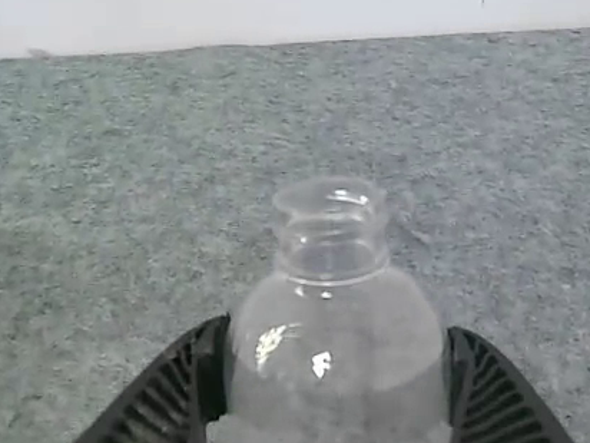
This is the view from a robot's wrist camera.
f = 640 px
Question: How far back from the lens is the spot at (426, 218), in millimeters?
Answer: ~317 mm.

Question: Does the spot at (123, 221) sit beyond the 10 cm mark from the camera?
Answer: Yes.

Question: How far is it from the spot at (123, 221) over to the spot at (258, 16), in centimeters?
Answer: ~19.6 cm.

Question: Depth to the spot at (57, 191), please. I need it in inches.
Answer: ~13.3 in.

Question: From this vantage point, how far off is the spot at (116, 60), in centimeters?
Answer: ~42.6 cm.

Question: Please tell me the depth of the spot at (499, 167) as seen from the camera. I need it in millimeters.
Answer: ~344 mm.

